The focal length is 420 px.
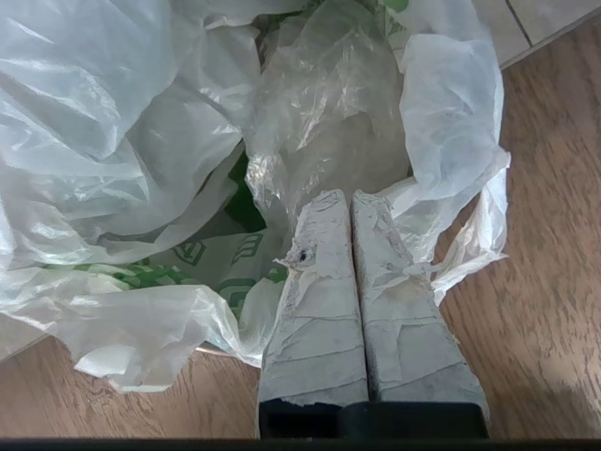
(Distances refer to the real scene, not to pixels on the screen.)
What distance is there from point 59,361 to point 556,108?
31.87 inches

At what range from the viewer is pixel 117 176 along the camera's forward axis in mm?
185

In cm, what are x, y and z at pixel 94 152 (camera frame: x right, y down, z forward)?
(-8.5, -3.0, 17.3)

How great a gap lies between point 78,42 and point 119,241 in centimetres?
8.8

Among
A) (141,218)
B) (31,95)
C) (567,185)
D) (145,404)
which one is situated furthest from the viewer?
(145,404)

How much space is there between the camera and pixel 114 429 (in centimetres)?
67.7

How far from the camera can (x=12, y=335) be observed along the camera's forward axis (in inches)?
30.26

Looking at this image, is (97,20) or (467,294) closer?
(97,20)

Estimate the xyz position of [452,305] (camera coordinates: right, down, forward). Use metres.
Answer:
(0.164, 0.085, 0.439)

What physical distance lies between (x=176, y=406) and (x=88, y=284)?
0.50m

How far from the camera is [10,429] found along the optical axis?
790mm

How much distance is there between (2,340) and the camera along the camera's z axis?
0.78 m

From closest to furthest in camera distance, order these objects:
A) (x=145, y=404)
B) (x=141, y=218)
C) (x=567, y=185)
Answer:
(x=141, y=218) → (x=567, y=185) → (x=145, y=404)

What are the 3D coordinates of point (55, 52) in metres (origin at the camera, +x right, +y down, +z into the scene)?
(-0.092, -0.065, 0.158)

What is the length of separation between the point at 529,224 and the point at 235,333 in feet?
1.09

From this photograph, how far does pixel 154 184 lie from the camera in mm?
205

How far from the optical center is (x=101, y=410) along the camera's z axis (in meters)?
0.69

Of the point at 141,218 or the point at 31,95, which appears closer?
the point at 31,95

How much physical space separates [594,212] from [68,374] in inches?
31.05

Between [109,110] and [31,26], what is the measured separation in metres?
0.04

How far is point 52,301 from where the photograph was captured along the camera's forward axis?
0.18 metres

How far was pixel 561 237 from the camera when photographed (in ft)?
1.27

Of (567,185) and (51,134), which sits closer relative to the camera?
(51,134)
